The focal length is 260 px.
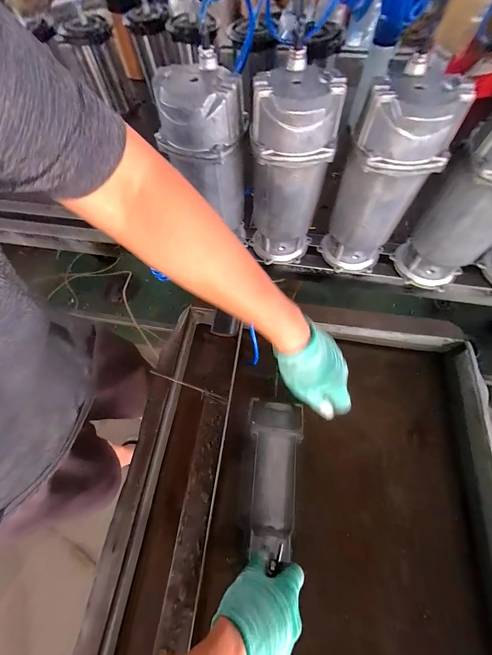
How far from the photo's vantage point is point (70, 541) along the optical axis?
1.030 metres

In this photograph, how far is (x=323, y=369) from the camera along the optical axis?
1.037ft

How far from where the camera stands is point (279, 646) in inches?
10.94

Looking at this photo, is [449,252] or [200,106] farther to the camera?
[449,252]

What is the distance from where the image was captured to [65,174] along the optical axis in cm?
19.9

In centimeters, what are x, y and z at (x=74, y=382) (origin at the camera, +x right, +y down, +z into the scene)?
(-26.8, 8.6, 40.3)

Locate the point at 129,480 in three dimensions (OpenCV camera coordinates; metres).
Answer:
(-0.187, 0.247, 0.414)

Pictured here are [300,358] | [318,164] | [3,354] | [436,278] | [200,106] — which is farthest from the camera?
[436,278]

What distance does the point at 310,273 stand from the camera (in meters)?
0.594

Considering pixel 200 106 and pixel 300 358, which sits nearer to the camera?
pixel 300 358

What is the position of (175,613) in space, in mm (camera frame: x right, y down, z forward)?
(-95, 384, 346)

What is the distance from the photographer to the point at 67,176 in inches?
7.88

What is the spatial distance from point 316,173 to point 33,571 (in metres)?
1.491

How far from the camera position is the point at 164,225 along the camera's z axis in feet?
0.853

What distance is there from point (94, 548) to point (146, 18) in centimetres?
179.9

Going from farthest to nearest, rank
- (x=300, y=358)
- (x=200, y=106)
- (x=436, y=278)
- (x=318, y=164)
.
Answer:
(x=436, y=278)
(x=318, y=164)
(x=200, y=106)
(x=300, y=358)

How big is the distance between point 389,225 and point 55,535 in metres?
1.538

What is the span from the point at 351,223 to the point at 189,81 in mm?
337

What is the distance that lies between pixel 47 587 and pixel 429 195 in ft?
5.342

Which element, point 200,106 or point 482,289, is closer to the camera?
point 200,106

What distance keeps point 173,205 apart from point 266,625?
1.480ft

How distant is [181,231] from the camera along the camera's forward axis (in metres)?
0.267

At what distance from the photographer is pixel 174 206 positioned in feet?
0.827
